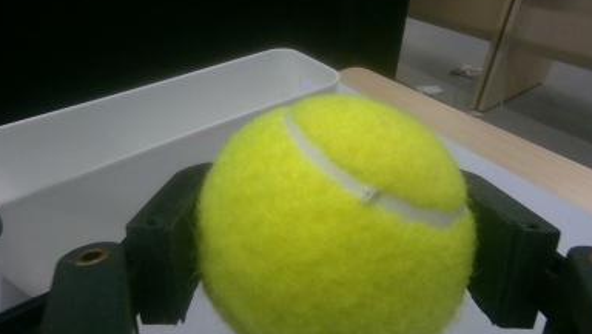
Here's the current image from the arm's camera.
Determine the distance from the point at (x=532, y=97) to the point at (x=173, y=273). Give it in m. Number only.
2.16
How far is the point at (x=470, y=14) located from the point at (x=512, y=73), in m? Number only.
0.36
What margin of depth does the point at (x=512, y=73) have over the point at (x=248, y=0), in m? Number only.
0.55
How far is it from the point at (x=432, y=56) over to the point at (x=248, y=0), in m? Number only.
1.60
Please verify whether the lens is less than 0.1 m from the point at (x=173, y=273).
yes
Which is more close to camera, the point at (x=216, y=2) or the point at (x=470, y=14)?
point at (x=216, y=2)
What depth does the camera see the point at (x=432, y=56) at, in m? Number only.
2.23
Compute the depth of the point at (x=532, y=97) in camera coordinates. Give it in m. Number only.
1.76
